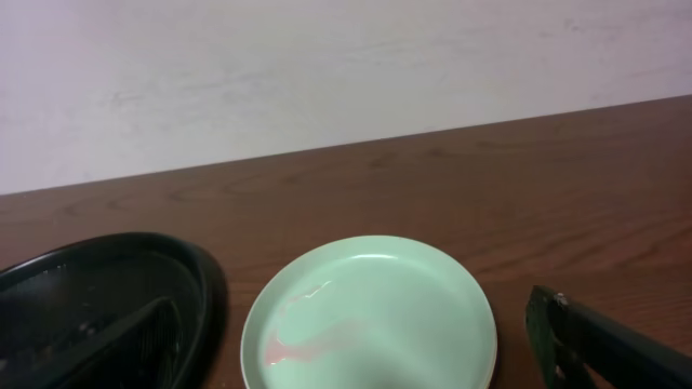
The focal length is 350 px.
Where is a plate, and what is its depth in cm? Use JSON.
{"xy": [371, 314], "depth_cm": 29.1}
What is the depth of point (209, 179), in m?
0.593
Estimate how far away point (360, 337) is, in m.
0.276
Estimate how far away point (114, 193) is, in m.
0.610
